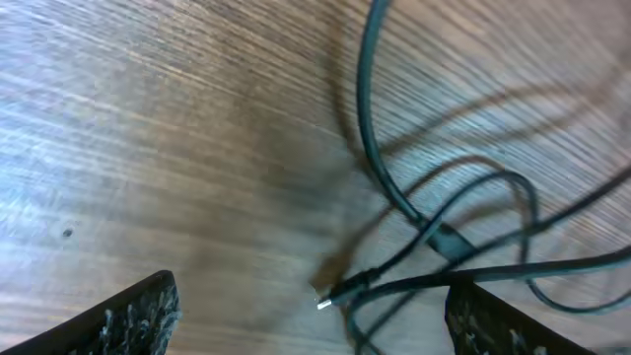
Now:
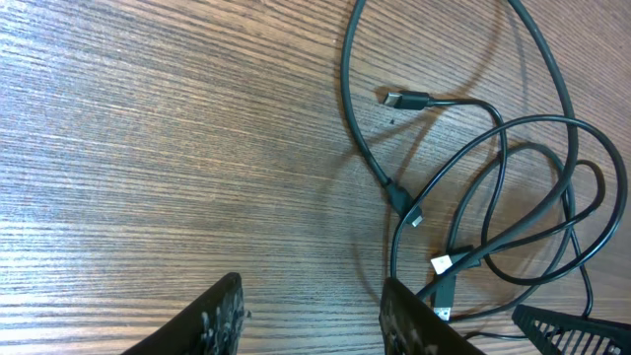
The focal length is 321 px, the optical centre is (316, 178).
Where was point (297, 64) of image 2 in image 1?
[427, 55]
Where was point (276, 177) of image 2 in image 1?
[357, 197]
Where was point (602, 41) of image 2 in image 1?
out of view
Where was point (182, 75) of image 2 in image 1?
[275, 41]
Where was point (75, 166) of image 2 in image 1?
[103, 143]
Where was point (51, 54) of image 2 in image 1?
out of view
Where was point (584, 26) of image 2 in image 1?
out of view
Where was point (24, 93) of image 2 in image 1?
[46, 25]
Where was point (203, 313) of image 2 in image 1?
on the gripper
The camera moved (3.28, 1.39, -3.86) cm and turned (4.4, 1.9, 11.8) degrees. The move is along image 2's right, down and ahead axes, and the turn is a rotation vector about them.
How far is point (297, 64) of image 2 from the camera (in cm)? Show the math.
Match in image 1: (427, 55)
Lens distortion: small
With the camera's turn undone = (427, 55) rotated by (-4.4, -1.9, -11.8) degrees = (388, 65)
Disparity in x = 388 - 297 = 91 px
Pixels from centre = 388 - 316 = 72 px
Depth = (focal length * move right - pixels from centre * move ahead) / disparity = (321 * 3.28 - 72 * (-3.86)) / 91 = (1052.88 - (-277.92)) / 91 = 1330.8 / 91 = 14.6 cm
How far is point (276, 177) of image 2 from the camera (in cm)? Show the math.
Match in image 1: (357, 197)
Lens distortion: small
With the camera's turn undone = (357, 197) rotated by (-4.4, -1.9, -11.8) degrees = (352, 214)
Disparity in x = 352 - 276 = 76 px
Pixels from centre = 352 - 316 = 36 px
Depth = (focal length * move right - pixels from centre * move ahead) / disparity = (321 * 3.28 - 36 * (-3.86)) / 76 = (1052.88 - (-138.96)) / 76 = 1191.84 / 76 = 15.7 cm
